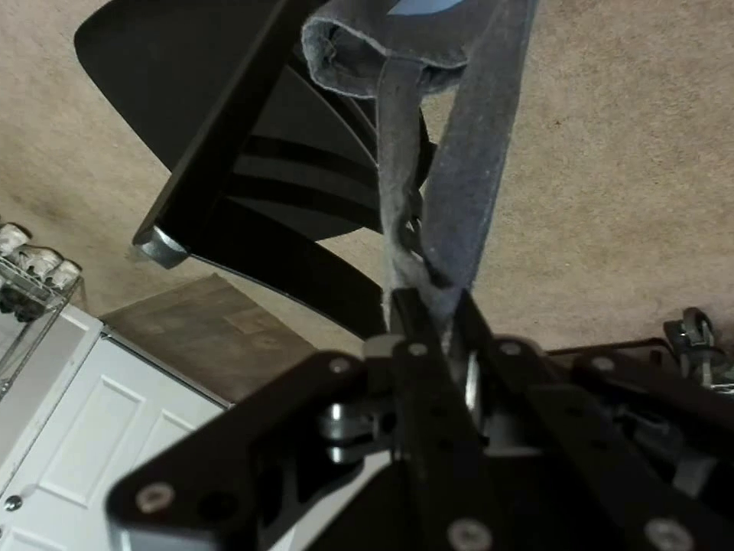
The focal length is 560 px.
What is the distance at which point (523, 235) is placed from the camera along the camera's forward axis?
1.520 meters

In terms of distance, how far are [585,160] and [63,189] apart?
5.633 ft

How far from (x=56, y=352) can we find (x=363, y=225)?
284.8 cm

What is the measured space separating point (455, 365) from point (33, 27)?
1632 millimetres

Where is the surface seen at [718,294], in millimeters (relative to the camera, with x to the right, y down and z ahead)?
(900, 48, 1499)

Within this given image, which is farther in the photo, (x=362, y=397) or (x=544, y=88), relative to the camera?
(x=544, y=88)

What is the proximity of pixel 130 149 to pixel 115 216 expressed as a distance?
433 mm

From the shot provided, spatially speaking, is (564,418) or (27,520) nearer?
(564,418)

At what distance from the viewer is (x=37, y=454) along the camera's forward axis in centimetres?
259.3

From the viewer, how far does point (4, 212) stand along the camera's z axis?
2.230 meters

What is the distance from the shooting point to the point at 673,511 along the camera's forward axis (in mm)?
75

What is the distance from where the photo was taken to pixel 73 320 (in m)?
2.848

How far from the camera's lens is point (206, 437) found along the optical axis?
96 mm

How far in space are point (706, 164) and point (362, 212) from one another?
1.061 meters

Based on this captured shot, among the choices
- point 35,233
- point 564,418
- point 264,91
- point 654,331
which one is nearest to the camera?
point 564,418

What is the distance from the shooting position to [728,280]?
1450 mm

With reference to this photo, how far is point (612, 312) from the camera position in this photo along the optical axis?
1.679m

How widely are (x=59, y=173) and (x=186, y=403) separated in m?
1.789

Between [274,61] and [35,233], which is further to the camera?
[35,233]

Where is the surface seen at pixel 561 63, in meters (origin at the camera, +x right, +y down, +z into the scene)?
(0.372, -0.408, 1.102)

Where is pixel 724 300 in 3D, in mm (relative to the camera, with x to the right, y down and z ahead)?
(922, 65, 1509)

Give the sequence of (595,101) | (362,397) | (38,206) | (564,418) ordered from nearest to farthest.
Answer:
(564,418)
(362,397)
(595,101)
(38,206)

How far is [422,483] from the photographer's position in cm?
7.9
